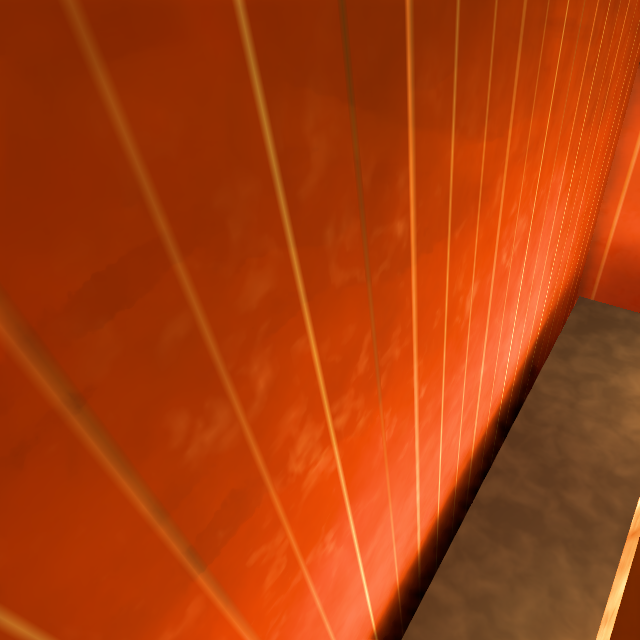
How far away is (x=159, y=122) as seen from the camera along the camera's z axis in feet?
0.689

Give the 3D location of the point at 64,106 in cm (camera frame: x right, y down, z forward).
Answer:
(-8.8, -7.4, 17.8)

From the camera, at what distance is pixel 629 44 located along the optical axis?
3.225ft

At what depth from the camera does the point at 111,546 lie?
268 millimetres

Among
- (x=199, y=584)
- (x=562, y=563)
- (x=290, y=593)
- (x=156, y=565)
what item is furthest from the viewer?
(x=562, y=563)

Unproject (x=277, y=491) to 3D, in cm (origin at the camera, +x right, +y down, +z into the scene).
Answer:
(-3.3, 13.3, 39.9)

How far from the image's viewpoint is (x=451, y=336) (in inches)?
25.46

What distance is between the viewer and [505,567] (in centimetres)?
81.9

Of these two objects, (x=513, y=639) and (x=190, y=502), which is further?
(x=513, y=639)

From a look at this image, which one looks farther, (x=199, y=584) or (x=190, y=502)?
(x=199, y=584)

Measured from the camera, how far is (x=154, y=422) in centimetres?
26.4

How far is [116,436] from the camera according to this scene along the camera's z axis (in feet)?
0.807

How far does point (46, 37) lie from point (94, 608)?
0.877 ft

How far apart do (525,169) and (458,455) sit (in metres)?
0.504

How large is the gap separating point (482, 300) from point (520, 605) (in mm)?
469

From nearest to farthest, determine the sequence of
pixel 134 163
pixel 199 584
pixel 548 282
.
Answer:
pixel 134 163
pixel 199 584
pixel 548 282

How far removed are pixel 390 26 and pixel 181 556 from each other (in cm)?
35.5

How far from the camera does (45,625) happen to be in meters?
0.248

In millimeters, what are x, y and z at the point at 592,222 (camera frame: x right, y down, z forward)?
(723, -259, 1369)

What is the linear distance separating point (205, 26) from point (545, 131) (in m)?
0.611

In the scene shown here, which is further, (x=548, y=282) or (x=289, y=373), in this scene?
(x=548, y=282)

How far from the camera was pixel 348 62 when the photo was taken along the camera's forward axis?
0.979 feet

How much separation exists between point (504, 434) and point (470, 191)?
0.939m
